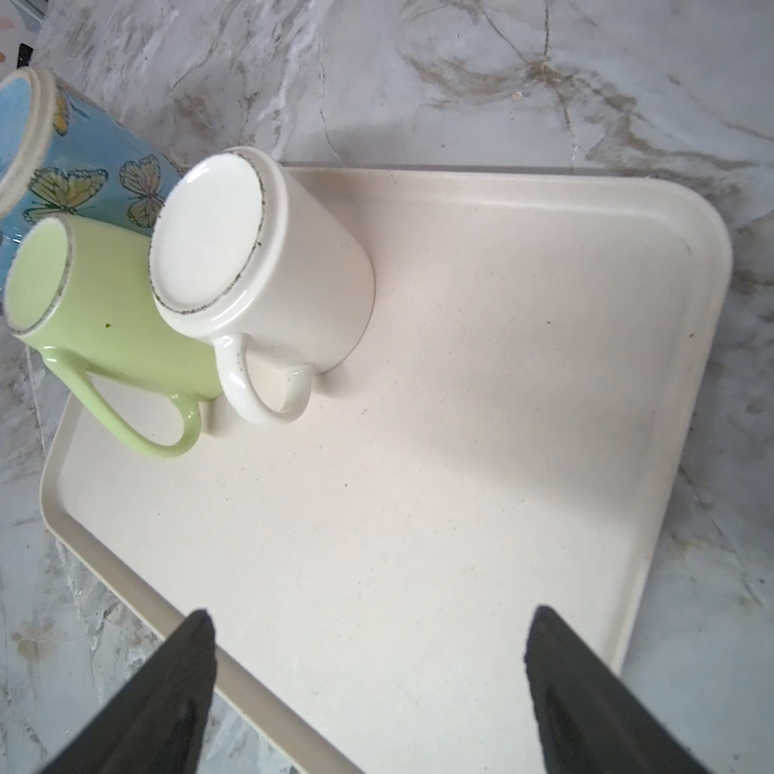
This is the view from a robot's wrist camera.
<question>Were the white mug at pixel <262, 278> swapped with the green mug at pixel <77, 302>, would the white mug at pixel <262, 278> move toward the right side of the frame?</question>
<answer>No.</answer>
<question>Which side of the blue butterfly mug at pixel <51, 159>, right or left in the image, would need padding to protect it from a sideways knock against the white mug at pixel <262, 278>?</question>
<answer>Right.</answer>
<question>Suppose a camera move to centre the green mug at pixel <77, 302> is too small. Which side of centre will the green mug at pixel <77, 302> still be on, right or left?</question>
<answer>Left.</answer>
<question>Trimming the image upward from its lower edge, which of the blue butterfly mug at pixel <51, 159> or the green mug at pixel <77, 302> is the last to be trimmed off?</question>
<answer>The blue butterfly mug.</answer>
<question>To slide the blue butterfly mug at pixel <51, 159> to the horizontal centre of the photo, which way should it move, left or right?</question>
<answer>Right.</answer>
